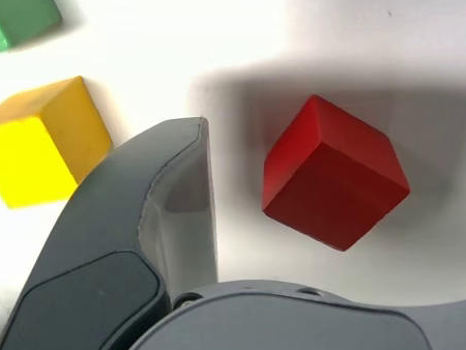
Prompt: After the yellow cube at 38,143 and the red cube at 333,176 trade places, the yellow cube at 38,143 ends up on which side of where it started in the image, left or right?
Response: Right

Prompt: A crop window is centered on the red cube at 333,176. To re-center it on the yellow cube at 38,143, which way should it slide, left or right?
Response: Left

